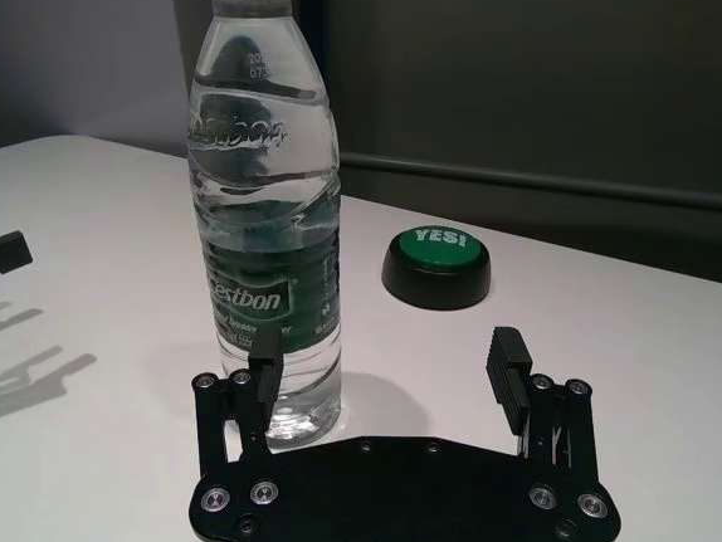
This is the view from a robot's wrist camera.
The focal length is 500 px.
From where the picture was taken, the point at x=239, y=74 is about 17 cm away.
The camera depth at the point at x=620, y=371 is 32 cm.
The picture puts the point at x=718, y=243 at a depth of 77 cm.
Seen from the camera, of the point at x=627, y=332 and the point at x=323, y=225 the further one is the point at x=627, y=332.
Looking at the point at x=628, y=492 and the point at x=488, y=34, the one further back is the point at x=488, y=34.
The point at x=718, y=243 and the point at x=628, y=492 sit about 69 cm from each other.
